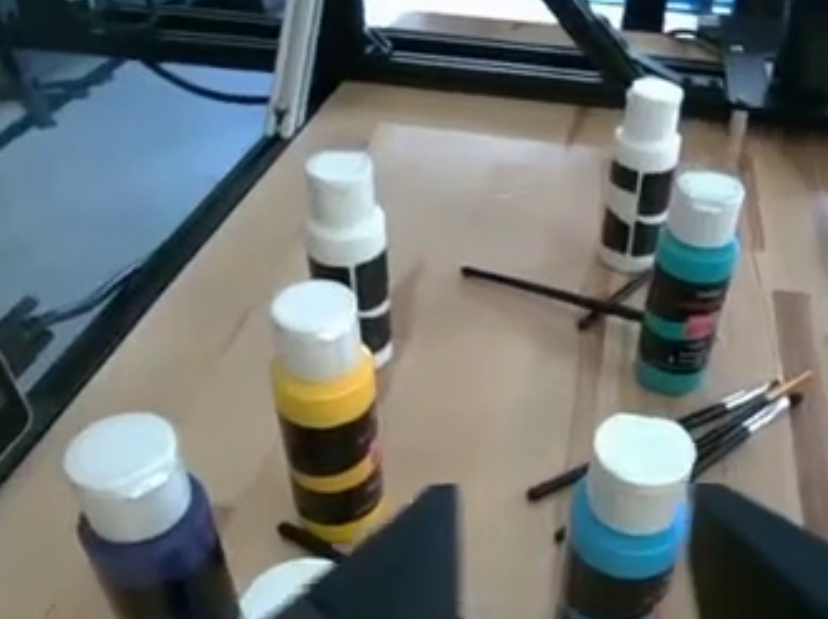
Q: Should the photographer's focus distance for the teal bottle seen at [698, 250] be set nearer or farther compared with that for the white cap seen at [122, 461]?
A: farther
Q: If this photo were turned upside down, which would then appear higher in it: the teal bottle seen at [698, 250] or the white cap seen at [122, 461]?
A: the white cap
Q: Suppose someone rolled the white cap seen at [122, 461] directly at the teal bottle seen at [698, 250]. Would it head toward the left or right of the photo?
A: right
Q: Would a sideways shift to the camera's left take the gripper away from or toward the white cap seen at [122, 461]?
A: toward
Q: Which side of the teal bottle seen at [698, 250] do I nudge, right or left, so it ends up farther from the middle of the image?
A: left
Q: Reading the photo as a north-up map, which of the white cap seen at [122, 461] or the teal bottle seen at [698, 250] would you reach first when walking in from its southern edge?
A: the white cap
